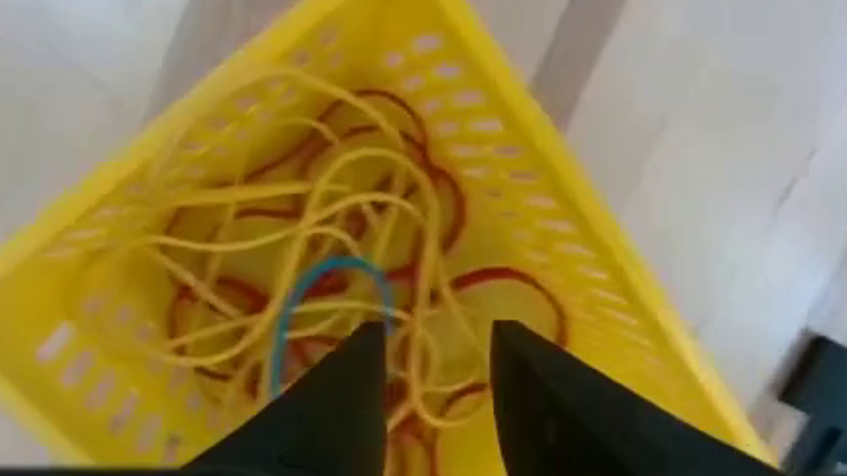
(1) How far from the tips of my gripper is the yellow bin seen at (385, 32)?
Solution: 0.078 meters.
